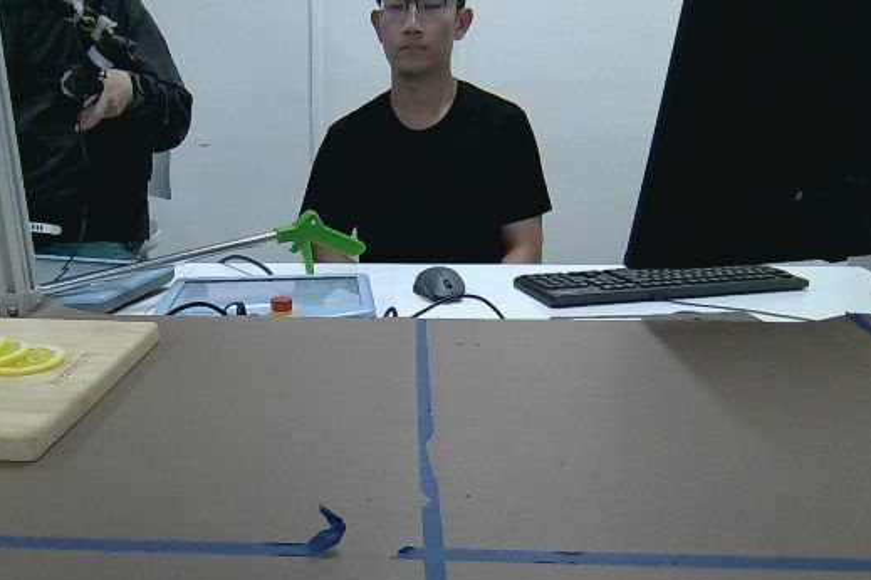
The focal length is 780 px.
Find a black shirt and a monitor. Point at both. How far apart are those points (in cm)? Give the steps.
Black shirt: at (433, 193), depth ≈ 164.8 cm
Monitor: at (766, 158), depth ≈ 75.6 cm
Offset in the image plane ≈ 30.3 cm
Depth offset = 164.8 - 75.6 = 89.2 cm
Straight-line distance = sqrt(offset in the image plane^2 + depth offset^2) = sqrt(30.3^2 + 89.2^2) = 94.2 cm
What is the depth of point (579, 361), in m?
0.632
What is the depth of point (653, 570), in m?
0.367
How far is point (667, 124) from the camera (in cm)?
71.7
